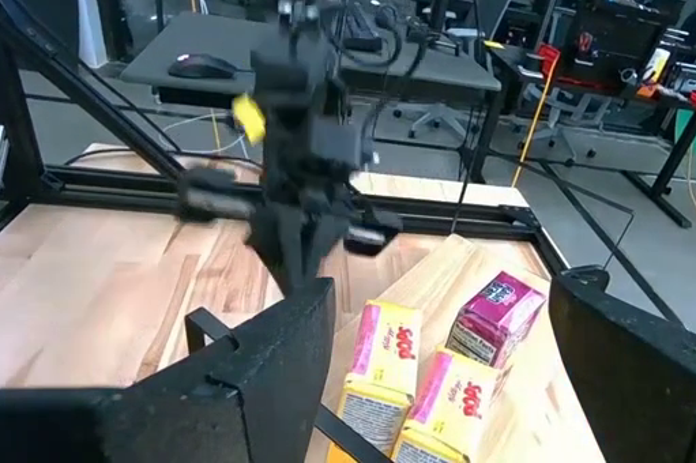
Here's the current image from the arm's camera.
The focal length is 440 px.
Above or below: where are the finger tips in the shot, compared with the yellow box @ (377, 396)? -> Above.
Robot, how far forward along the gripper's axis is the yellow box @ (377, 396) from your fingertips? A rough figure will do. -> 4 in.
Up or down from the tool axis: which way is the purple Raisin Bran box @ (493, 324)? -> Down.
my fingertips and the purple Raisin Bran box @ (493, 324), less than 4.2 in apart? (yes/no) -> No.
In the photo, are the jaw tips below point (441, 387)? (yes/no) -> No.
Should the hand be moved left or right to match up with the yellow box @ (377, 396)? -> Left.
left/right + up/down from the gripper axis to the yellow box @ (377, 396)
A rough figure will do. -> 1 in to the left, then 5 in down.
